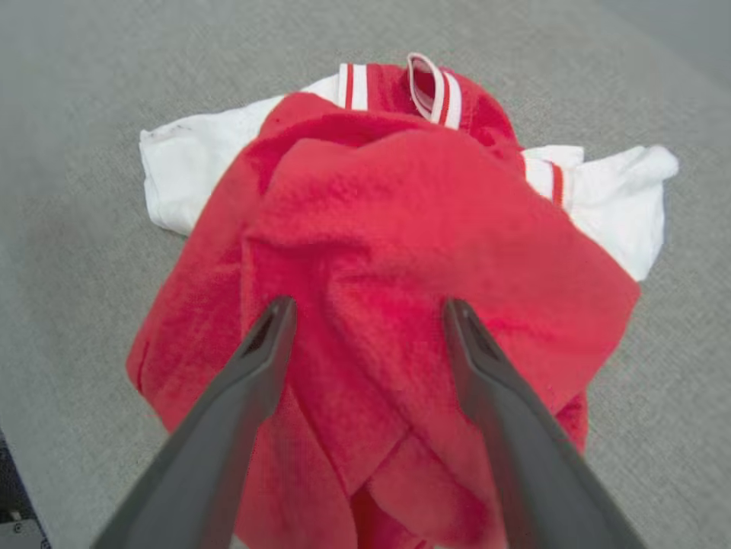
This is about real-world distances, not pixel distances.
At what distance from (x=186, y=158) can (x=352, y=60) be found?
112mm

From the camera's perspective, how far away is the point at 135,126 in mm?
209

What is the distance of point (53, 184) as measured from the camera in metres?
0.20

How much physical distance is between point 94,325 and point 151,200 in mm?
67

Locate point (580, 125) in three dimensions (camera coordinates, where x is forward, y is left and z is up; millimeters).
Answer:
(201, -116, 80)

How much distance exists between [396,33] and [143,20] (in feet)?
0.56

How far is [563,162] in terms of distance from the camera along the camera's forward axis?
18.5 centimetres

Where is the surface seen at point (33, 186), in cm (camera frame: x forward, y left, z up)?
(20.3, 19.0, 5.0)

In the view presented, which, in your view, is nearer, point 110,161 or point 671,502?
point 671,502

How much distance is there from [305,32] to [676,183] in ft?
0.74

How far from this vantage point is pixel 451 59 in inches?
8.63

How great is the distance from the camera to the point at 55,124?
21.6 cm

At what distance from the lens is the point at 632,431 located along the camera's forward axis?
0.14 meters

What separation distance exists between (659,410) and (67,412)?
0.25 m

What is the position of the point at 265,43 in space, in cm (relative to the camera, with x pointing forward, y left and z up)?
(22.7, 6.2, 14.3)

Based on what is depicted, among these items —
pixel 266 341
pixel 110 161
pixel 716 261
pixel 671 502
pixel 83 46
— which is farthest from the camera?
pixel 83 46

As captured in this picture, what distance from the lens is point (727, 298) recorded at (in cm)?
16.4

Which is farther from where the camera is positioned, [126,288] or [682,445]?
[126,288]

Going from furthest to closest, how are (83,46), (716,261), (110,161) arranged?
(83,46) → (110,161) → (716,261)

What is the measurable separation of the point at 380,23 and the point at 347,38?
0.082 feet

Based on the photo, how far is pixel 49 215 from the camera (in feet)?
0.64

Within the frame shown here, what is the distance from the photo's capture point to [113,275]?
18.0cm

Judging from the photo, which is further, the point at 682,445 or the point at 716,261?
the point at 716,261
